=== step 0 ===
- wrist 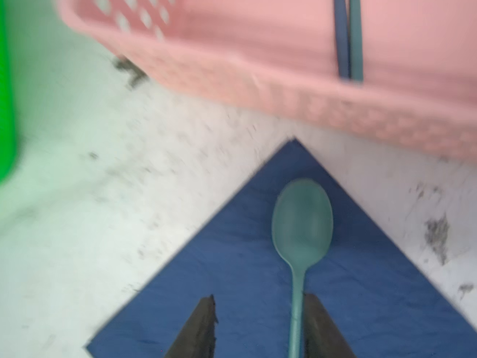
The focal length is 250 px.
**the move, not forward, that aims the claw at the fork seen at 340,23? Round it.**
7 centimeters right / 9 centimeters up.

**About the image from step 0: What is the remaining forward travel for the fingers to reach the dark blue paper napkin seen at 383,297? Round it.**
4 centimeters.

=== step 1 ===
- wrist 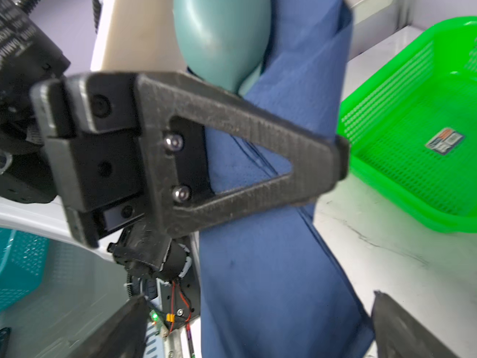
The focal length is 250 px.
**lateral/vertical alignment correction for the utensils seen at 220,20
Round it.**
1 centimeter left / 9 centimeters up.

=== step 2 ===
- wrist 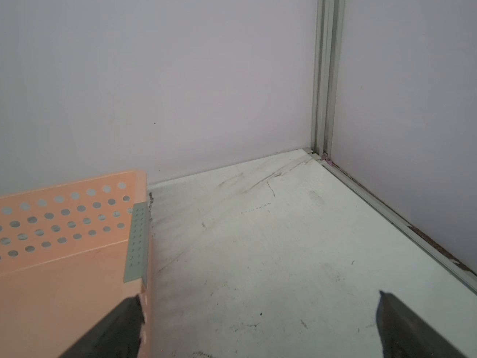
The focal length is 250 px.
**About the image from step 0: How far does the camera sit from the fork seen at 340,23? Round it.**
18 centimeters.

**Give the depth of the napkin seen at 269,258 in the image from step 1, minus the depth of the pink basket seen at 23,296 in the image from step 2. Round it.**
-14 centimeters.

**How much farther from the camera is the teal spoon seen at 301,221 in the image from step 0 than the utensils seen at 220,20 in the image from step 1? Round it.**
7 centimeters.

